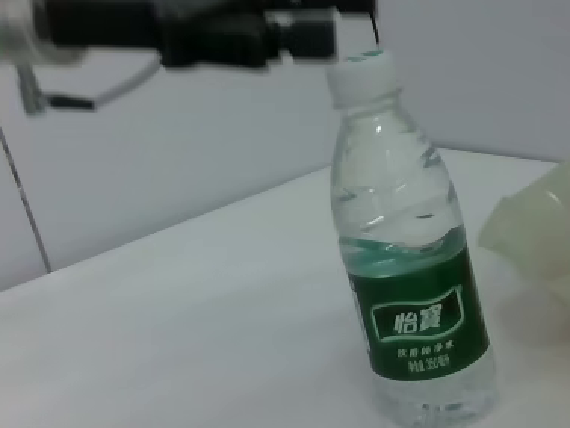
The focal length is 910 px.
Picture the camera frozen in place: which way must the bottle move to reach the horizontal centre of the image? left
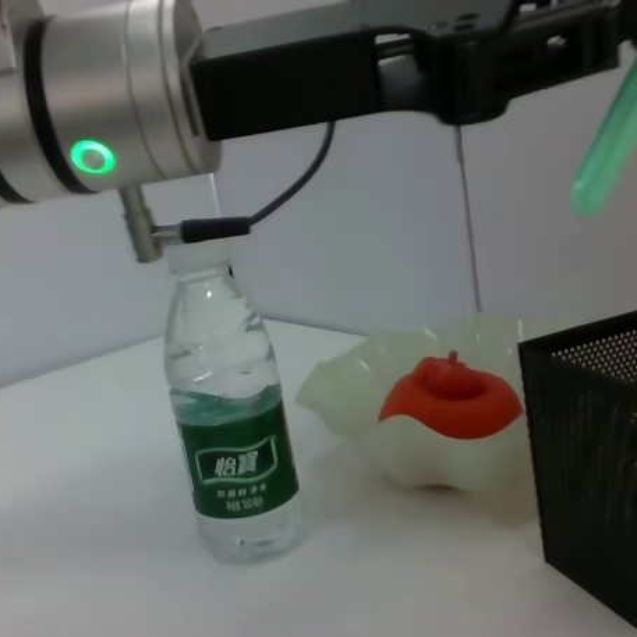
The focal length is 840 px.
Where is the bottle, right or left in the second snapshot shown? left
